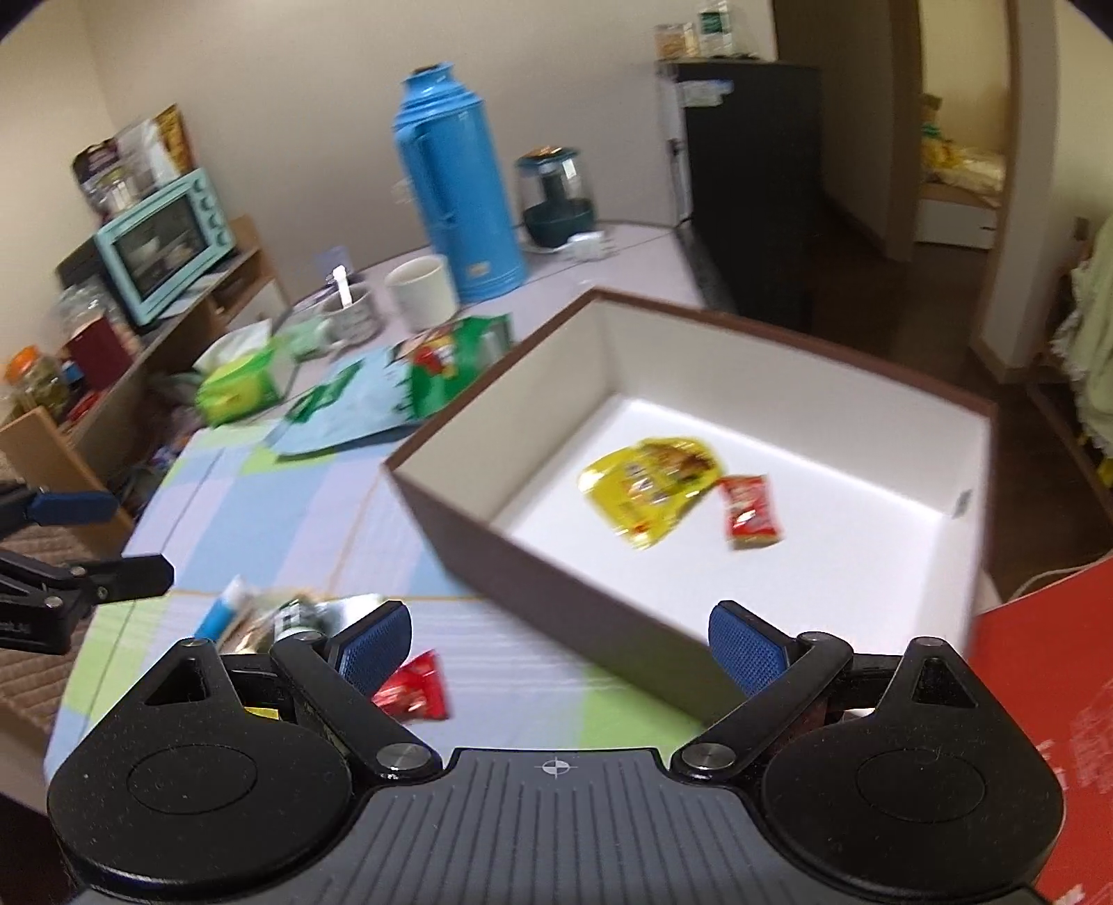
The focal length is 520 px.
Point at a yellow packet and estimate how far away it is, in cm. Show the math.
Pixel: (650, 491)
Opposite edges: (622, 448), (686, 515)
Apparent size = sqrt((686 - 622)**2 + (515 - 448)**2) = 93 px
Physical size ~ 7.6 cm
Depth = focal length * physical size / apparent size = 520 * 7.6 / 93 = 42.5 cm
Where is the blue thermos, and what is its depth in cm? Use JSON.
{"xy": [462, 187], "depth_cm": 60.1}
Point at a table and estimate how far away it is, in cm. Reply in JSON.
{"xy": [486, 667], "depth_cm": 34.0}
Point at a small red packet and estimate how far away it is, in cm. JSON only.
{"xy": [748, 511], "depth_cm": 37.1}
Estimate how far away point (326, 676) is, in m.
0.076
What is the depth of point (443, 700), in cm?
32.1
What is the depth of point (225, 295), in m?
1.215
